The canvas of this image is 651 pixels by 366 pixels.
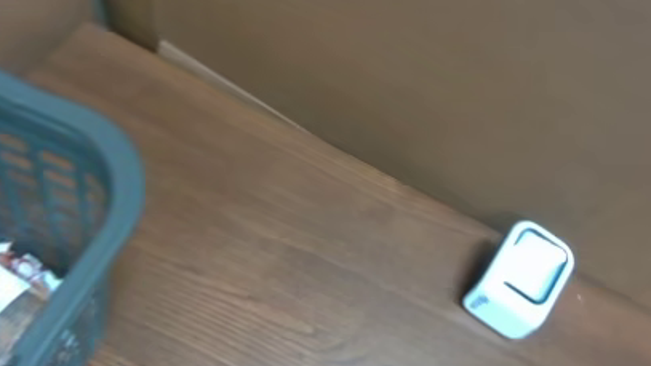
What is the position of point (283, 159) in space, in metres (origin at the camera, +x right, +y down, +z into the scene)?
(-0.056, -0.032, 0.720)

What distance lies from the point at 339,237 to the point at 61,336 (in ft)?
1.392

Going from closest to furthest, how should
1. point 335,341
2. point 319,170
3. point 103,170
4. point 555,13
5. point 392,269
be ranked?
1. point 103,170
2. point 555,13
3. point 335,341
4. point 392,269
5. point 319,170

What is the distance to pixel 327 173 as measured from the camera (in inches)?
28.56

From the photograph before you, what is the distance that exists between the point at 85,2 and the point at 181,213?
1.216 ft

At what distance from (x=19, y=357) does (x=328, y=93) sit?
52.6cm

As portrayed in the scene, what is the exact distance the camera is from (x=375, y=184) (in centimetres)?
73.5

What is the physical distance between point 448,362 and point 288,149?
352 millimetres

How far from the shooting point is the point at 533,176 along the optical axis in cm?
65.6

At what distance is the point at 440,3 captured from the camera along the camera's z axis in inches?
21.75

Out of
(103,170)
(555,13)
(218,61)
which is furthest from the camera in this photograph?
(218,61)

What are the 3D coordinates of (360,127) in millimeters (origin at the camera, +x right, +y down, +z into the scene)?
(51, -77, 736)

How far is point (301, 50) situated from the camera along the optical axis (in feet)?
2.259

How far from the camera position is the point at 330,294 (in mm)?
630

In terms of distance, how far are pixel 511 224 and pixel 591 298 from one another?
15.9cm

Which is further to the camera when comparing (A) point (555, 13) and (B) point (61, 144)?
(A) point (555, 13)

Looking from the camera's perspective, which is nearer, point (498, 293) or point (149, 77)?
point (498, 293)

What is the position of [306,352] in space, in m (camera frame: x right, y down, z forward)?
(-0.021, 0.194, 0.585)

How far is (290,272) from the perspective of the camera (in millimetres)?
633

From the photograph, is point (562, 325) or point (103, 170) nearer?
point (103, 170)

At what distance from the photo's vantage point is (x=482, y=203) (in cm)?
73.1

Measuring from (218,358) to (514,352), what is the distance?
0.372 meters

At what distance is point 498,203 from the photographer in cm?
71.7
